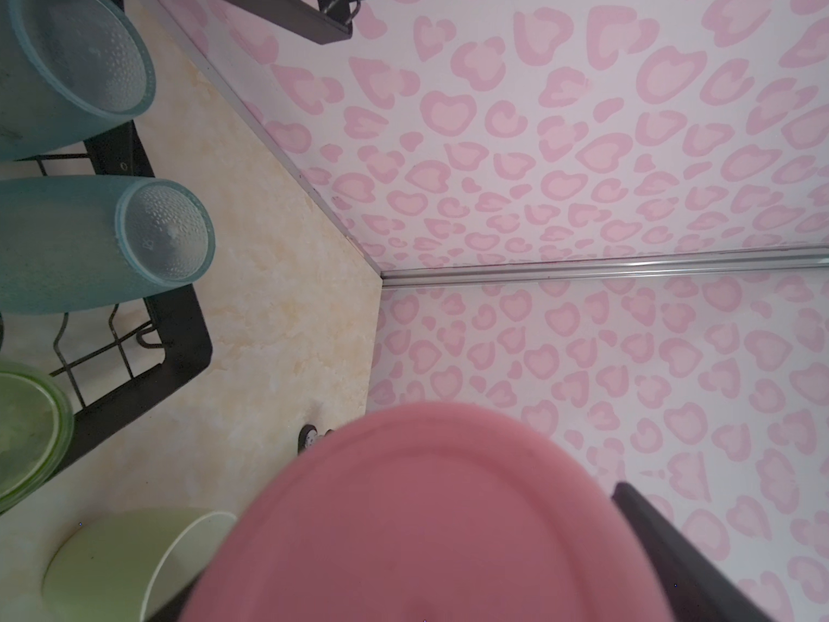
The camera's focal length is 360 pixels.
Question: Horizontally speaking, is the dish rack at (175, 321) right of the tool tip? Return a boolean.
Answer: False

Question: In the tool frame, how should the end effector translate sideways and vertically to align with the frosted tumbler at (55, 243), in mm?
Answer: Left: 204 mm / up: 27 mm.

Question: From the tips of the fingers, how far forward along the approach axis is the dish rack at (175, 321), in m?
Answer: 0.210 m.

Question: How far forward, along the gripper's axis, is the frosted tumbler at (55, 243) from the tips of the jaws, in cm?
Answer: 12.0 cm.

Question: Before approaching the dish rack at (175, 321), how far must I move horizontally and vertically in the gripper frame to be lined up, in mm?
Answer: Left: 236 mm / down: 70 mm.

